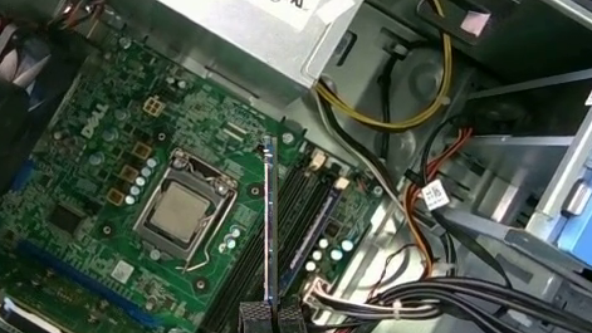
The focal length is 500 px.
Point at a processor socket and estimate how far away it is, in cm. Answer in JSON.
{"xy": [192, 197], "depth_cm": 34.1}
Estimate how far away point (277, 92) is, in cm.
28.1
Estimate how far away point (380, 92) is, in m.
0.359
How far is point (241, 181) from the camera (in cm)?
34.7
